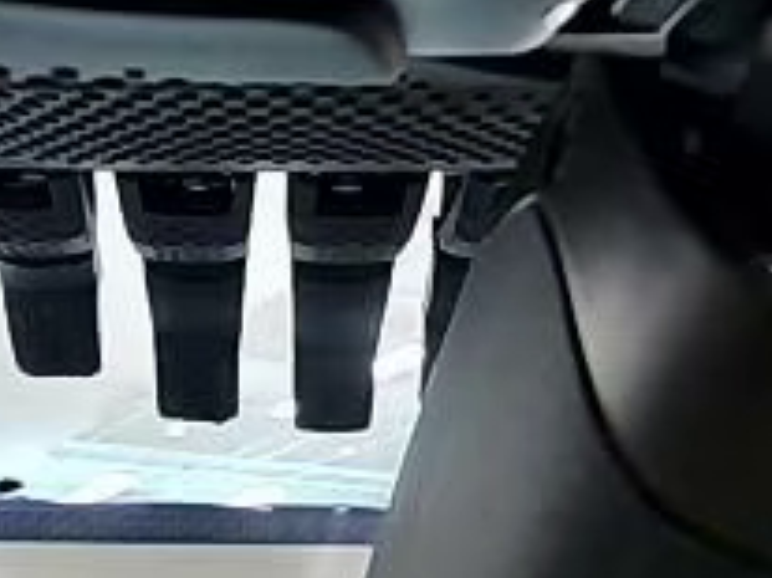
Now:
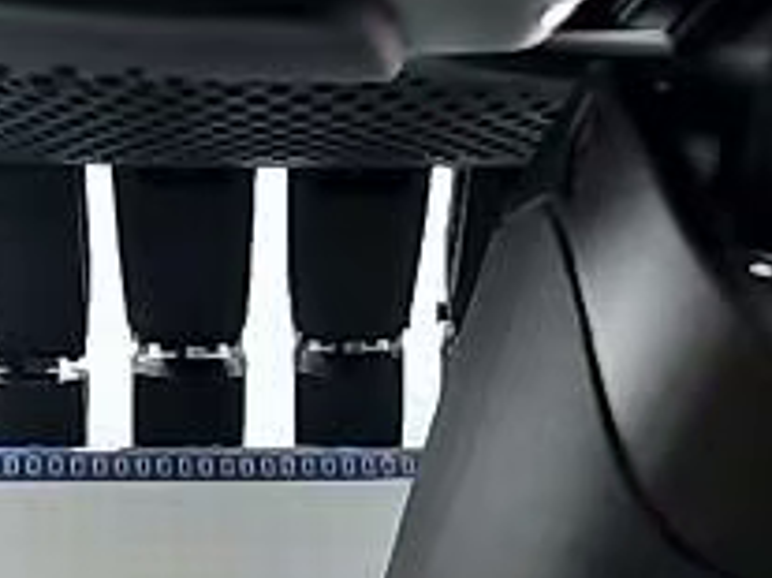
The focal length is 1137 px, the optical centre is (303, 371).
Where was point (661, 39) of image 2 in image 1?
on the gripper
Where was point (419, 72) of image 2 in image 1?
on the gripper
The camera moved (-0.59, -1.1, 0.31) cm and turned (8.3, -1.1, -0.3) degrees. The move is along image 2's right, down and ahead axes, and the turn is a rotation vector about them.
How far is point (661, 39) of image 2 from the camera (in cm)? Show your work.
Same point in image 1: it moves with the camera, so can't triangulate
Depth by eye ≈ 6.6 cm
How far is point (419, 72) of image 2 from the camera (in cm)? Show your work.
Same point in image 1: it moves with the camera, so can't triangulate
Depth by eye ≈ 8.5 cm
